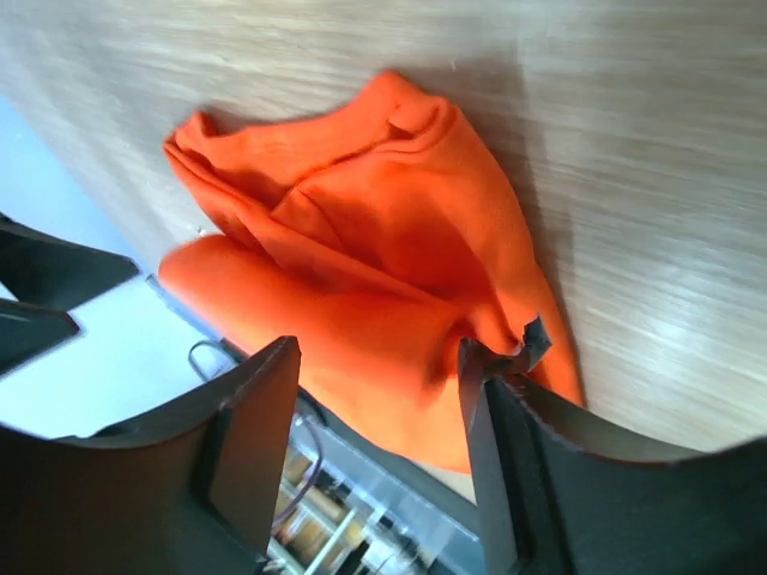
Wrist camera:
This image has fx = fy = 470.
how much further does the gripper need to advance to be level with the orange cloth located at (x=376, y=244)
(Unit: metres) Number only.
0.048
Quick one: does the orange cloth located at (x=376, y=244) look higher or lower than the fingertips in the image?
higher
